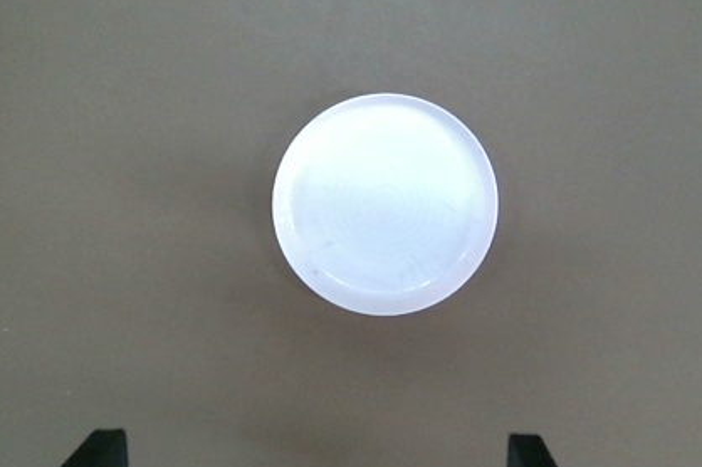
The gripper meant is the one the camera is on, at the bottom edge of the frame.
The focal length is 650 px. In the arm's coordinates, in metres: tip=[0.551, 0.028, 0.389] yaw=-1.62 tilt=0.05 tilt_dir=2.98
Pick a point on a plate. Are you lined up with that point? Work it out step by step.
Plate: pixel (385, 204)
Where the gripper would land: (351, 207)
Error right in the image ≈ 0.028 m
Error up in the image ≈ 0.002 m
Image right, in the arm's axes = (cos(yaw), sin(yaw)) = (cos(-1.62), sin(-1.62)) = (-0.049, -0.999)
Image up, in the arm's axes = (-sin(yaw), cos(yaw)) = (0.999, -0.049)
Move = error right × image right + error up × image up = 0.028 × (-0.049, -0.999) + 0.002 × (0.999, -0.049) = (0.001, -0.028) m
Target = tip + move = (0.551, 0.028) + (0.001, -0.028) = (0.552, 0.000) m
Length of the move = √(0.001² + (-0.028)²) = 0.028 m
Lined up (within 0.02 m)? 0.028 ≥ 0.02, so no
